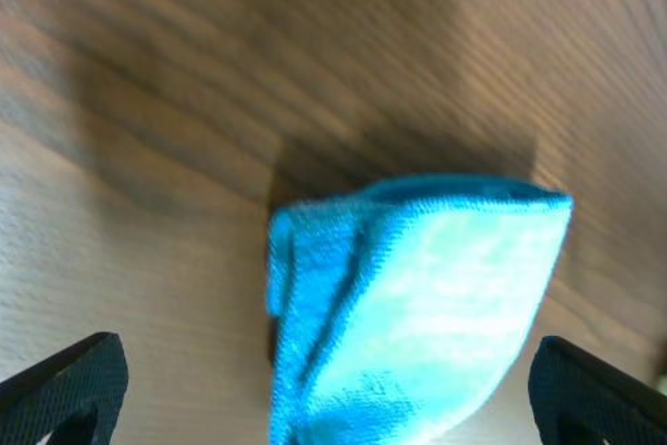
Along the approach direction, how far must the gripper still advance to reach the blue cloth seen at (412, 261)? Use cm. Format: JSON
Answer:
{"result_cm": 6.9}
How much lateral travel brings the tool tip in line with the blue cloth seen at (412, 261)? Use cm. Format: JSON Positive means left.
Answer:
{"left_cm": -3.4}
